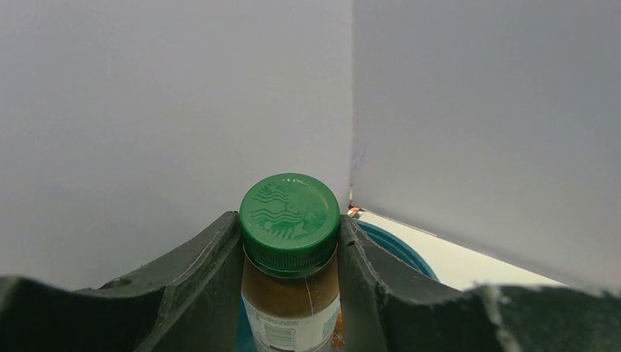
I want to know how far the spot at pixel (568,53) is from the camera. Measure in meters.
I'd say 0.462 meters.
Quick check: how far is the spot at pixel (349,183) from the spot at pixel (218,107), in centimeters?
Close to 47.6 centimeters.
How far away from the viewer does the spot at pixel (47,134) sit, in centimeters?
I'd say 25.0 centimeters.
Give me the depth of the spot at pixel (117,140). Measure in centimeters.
Somewhere near 29.9 centimeters.
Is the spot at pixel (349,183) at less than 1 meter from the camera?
yep
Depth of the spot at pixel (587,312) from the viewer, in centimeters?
About 3.2 centimeters from the camera.
